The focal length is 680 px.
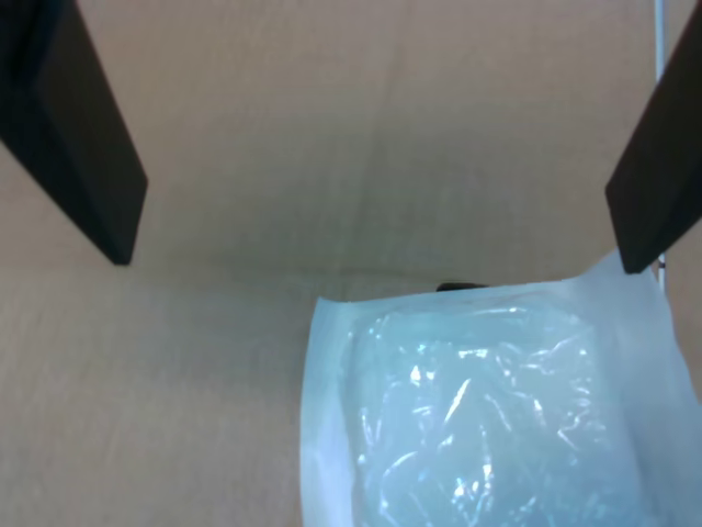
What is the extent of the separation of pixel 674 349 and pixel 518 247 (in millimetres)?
42

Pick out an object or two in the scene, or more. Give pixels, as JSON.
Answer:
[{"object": "packet", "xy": [483, 407]}]

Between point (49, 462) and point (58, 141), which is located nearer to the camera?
point (58, 141)

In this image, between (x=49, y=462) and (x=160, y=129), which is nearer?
(x=49, y=462)

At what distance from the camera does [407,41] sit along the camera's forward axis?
212 mm

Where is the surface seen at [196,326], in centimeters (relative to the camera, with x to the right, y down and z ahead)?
(-4.1, 1.7, 17.5)

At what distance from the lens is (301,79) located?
0.692ft

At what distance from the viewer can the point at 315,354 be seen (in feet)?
0.540

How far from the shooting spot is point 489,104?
19.5 cm

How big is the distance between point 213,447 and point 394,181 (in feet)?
0.275

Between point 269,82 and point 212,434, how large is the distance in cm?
11.0

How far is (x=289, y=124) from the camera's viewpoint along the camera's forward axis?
20.3 centimetres

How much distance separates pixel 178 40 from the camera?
0.228 m

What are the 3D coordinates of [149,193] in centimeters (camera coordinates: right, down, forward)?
(-6.0, -2.0, 19.9)

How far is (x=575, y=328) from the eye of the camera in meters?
0.156

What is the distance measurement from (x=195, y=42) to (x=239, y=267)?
0.293 ft

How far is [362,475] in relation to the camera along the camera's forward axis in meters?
0.146

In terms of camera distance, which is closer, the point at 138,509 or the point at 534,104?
the point at 138,509
